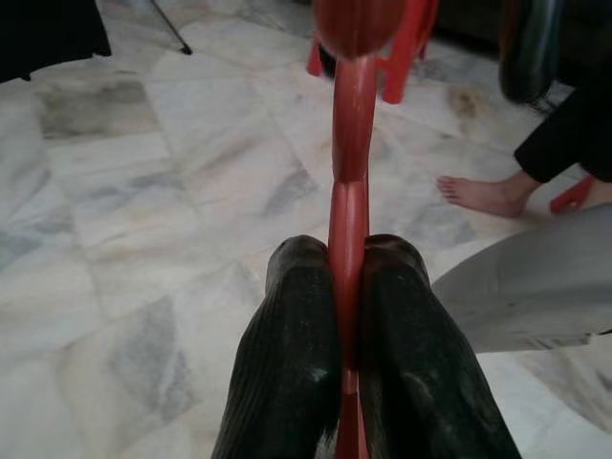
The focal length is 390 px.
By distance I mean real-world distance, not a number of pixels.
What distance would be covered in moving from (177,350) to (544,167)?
0.93 meters

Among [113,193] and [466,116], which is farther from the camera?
[466,116]

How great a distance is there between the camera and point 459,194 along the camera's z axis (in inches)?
42.19

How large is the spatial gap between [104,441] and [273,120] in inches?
36.84

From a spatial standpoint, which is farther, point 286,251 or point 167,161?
point 167,161

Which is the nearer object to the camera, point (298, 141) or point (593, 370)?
point (593, 370)

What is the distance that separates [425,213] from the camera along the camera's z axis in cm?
107.0

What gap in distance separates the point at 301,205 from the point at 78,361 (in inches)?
24.70

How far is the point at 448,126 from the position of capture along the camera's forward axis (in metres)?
1.27

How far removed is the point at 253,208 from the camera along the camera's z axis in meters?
1.04

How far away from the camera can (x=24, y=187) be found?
1.03 metres

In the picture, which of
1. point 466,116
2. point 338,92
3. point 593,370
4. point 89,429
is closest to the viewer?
point 338,92

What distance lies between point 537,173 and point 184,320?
0.90m

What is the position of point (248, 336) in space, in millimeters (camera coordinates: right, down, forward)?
(-11, 19, 67)

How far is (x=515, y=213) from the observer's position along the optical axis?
41.65 inches

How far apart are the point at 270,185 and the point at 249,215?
0.11 m

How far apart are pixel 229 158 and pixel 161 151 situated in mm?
200

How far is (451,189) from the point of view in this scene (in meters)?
1.08

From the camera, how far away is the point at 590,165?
2.738 ft

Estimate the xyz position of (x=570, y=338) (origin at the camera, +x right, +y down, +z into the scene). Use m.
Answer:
(0.201, 0.085, 0.298)

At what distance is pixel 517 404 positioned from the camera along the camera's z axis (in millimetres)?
854

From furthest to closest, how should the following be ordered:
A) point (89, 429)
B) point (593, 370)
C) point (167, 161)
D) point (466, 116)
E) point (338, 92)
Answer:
point (466, 116) → point (167, 161) → point (593, 370) → point (89, 429) → point (338, 92)

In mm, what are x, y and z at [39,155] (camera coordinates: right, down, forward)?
(-763, -205, 1087)
